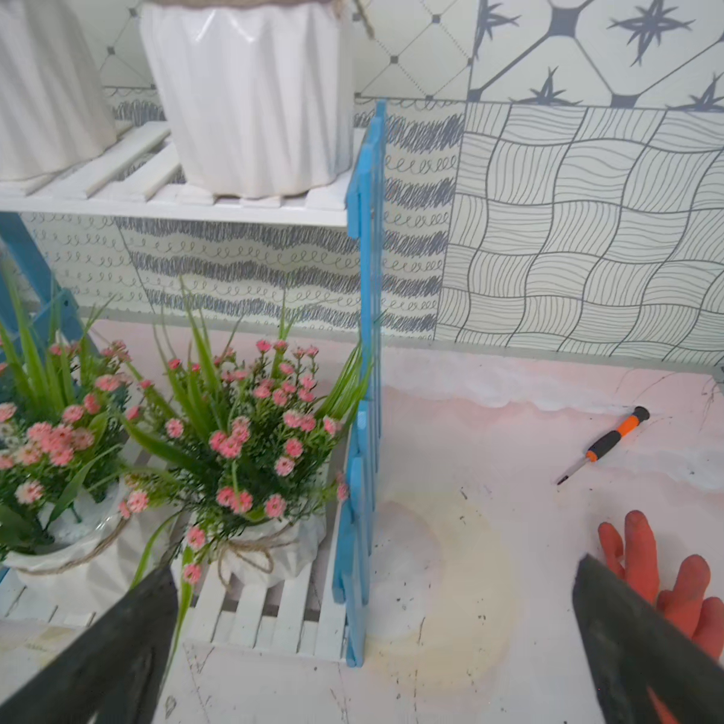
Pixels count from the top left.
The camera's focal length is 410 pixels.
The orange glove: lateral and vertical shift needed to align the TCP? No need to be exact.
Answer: right 23 centimetres and down 20 centimetres
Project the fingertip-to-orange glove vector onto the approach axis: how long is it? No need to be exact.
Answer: approx. 12 centimetres
